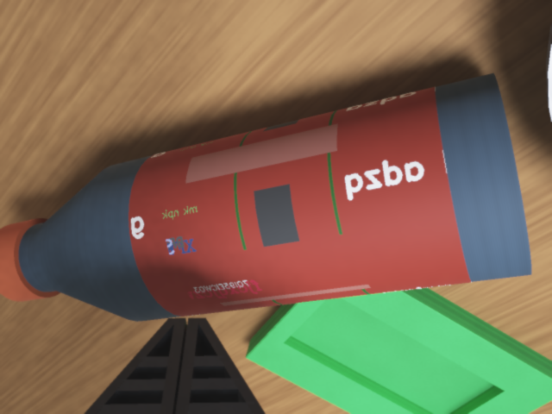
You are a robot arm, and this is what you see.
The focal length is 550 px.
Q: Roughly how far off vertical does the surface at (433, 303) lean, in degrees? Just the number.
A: 0
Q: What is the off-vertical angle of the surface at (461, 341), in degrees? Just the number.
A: 90
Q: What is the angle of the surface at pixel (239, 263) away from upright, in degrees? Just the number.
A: 79
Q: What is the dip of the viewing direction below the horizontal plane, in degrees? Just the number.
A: 52
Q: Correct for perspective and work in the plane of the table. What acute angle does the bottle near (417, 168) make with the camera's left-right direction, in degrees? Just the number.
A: 20
